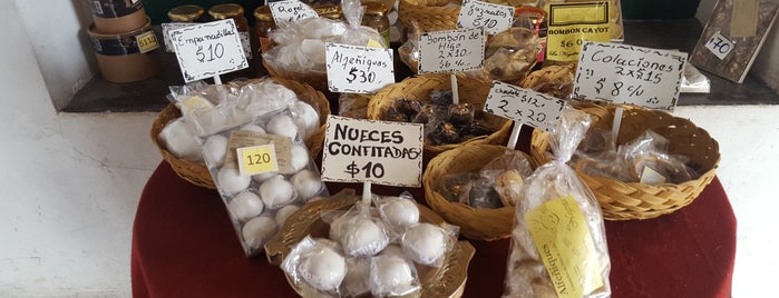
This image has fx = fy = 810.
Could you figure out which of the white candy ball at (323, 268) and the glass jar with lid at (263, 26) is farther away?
Of the two, the white candy ball at (323, 268) and the glass jar with lid at (263, 26), the farther is the glass jar with lid.

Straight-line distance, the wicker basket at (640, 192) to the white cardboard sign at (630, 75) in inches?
The direct distance between the wicker basket at (640, 192) and the white cardboard sign at (630, 75) works out to 7.6 in.

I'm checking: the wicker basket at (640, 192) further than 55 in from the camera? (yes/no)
no

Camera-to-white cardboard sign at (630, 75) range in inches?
The white cardboard sign at (630, 75) has a depth from the camera of 42.5 in.

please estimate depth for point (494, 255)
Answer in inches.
Looking through the camera, point (494, 255) is about 39.2 in away.

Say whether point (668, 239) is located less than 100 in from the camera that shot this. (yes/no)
yes

